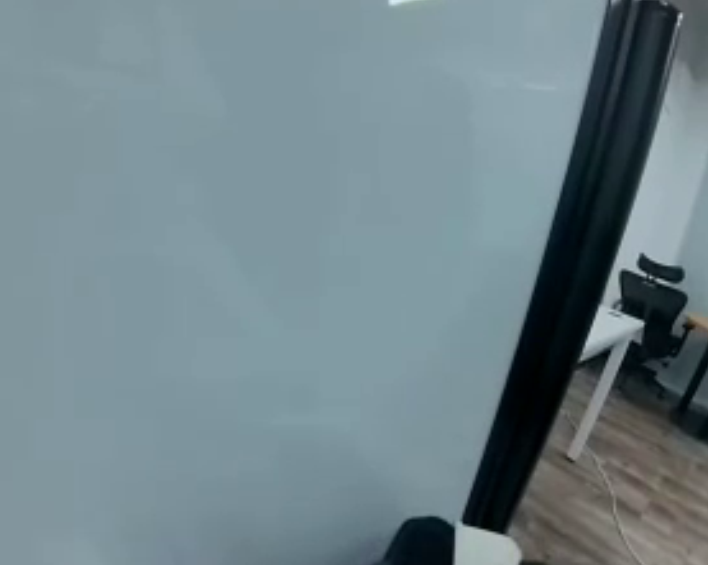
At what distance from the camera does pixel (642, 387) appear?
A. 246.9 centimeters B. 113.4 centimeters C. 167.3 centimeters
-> A
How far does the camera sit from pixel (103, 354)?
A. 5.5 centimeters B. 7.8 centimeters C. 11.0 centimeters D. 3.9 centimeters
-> A
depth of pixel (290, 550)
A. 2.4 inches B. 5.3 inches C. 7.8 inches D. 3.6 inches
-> D
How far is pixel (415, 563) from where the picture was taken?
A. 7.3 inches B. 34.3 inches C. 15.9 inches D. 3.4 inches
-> D
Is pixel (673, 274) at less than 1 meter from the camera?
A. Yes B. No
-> B
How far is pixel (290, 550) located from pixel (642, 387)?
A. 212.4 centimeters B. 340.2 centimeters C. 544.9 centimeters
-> B
